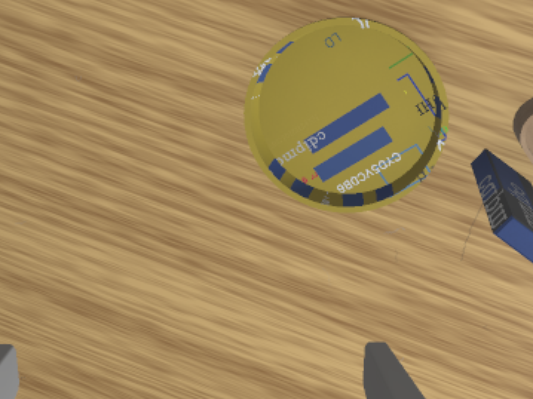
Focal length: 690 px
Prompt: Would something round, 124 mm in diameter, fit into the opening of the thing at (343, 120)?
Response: no

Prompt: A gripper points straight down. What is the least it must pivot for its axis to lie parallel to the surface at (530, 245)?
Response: 90 deg

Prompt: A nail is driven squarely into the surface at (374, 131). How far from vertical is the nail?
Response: 0 deg

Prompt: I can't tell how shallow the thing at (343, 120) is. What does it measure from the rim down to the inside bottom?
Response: 11 mm

